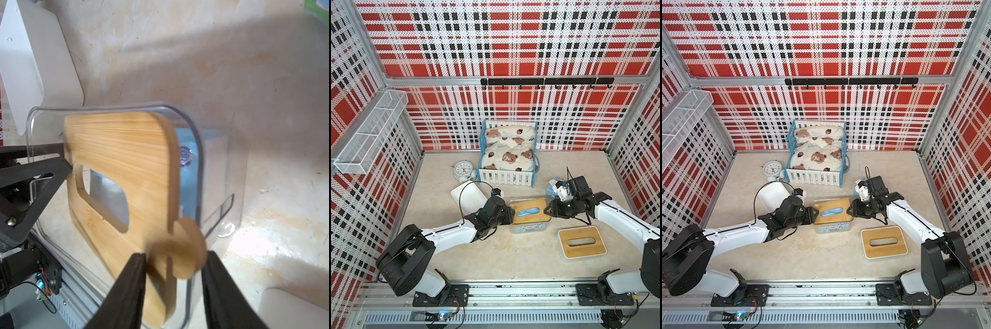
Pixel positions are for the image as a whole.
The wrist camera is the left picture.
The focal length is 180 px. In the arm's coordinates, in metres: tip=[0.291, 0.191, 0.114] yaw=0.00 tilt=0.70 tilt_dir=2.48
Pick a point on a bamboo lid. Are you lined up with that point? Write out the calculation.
Bamboo lid: pixel (123, 147)
Going straight down, the gripper lands at: (172, 266)
Error right in the image ≈ -0.031 m
Error up in the image ≈ 0.057 m
Image right, in the arm's axes = (cos(yaw), sin(yaw)) = (cos(0.00), sin(0.00)) = (1.000, 0.000)
Image up, in the arm's axes = (-sin(yaw), cos(yaw)) = (0.000, 1.000)
Move = error right * image right + error up * image up = -0.031 * (1.000, 0.000) + 0.057 * (0.000, 1.000) = (-0.031, 0.057) m
Target = tip + move = (0.291, 0.191) + (-0.031, 0.057) = (0.260, 0.248) m
Distance to move = sqrt((-0.031)^2 + 0.057^2) = 0.065 m
Lined up (within 0.02 m)? 0.065 >= 0.02, so no
